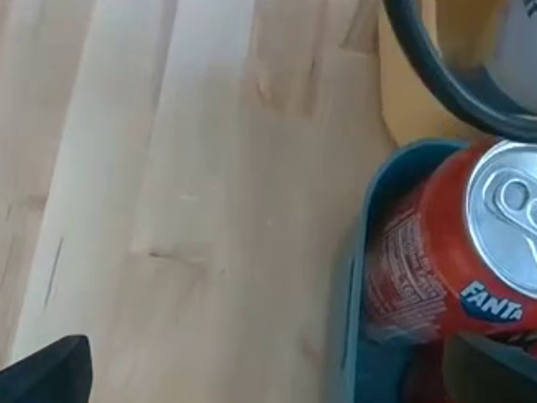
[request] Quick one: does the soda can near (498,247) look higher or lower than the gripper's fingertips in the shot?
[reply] Higher.
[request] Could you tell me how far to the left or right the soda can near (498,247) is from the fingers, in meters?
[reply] 0.070 m to the right.
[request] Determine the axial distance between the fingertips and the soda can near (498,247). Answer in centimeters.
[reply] 5.7 cm.
